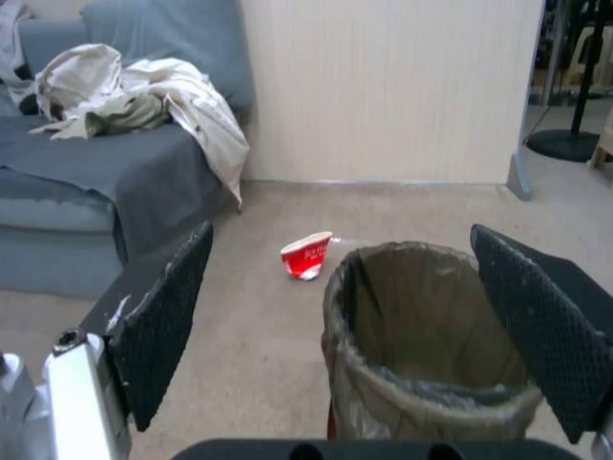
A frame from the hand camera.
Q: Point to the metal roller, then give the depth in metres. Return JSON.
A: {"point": null, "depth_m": null}
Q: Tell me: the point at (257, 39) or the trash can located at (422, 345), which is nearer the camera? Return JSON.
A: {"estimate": "trash can located at (422, 345)"}
